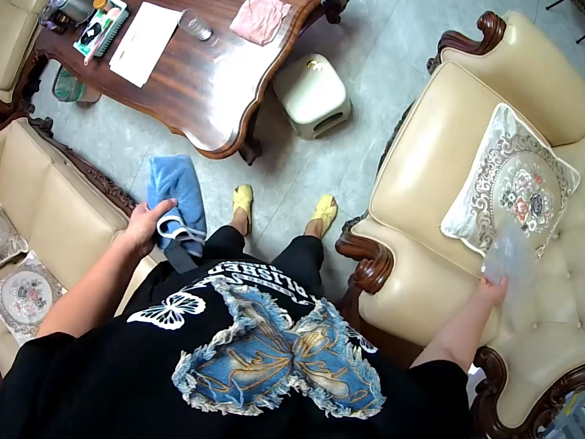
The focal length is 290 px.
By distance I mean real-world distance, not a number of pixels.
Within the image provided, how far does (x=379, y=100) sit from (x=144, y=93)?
39.86 inches

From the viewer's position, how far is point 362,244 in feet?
3.236

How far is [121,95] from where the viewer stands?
907 millimetres

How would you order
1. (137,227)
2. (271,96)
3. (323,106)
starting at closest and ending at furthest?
(137,227)
(323,106)
(271,96)

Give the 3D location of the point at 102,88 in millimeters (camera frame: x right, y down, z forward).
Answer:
(-768, -531, 926)

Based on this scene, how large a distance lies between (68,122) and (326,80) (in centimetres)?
174.7

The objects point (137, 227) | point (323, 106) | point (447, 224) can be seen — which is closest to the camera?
point (137, 227)

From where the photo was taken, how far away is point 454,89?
29.52 inches

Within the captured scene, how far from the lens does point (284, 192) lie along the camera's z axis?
1396mm

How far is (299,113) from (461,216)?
25.86 inches

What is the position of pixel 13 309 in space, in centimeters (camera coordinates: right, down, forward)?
(-125.2, 46.7, 83.8)

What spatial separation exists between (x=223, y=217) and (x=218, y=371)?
51.50 inches

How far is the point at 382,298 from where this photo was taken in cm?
72.7

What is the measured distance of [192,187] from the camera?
52.0cm

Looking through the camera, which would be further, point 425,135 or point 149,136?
point 149,136

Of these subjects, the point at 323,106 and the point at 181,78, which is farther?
the point at 323,106

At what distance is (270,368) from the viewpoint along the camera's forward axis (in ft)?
0.667

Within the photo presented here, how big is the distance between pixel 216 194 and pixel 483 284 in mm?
1261

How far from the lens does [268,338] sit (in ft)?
0.730

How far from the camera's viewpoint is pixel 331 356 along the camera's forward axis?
0.239 meters

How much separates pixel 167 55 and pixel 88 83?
1.478 feet

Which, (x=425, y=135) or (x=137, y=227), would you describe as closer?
(x=137, y=227)

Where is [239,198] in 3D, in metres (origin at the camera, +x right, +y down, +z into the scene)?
(-0.251, -0.101, 1.365)
